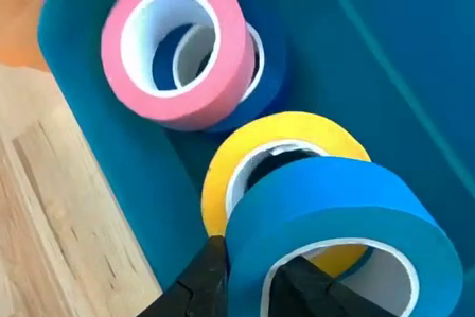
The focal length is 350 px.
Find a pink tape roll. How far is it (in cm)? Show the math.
Location: (189, 107)
Edges: (103, 65), (252, 65)
Span in pixels = 252 - 103 = 149 px
Real span ≈ 5.7 cm
Distance from the camera = focal length · real span / span in pixels = 350 · 5.7 / 149 = 13.4 cm
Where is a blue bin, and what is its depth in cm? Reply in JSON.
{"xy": [422, 70], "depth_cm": 15.1}
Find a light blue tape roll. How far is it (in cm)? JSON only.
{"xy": [311, 208], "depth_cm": 7.4}
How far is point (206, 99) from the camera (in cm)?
12.2
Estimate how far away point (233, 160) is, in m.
0.120
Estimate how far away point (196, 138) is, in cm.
17.4
